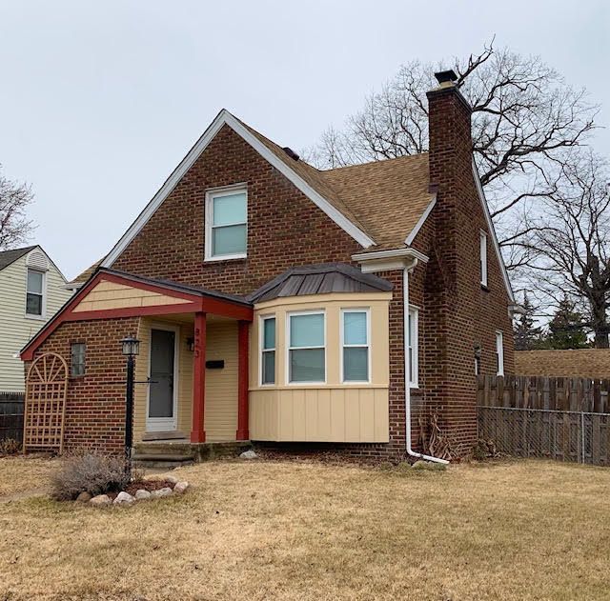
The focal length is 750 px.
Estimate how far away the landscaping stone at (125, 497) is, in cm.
870.3
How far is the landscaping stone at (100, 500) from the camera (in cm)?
865.6
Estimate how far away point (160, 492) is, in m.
9.094
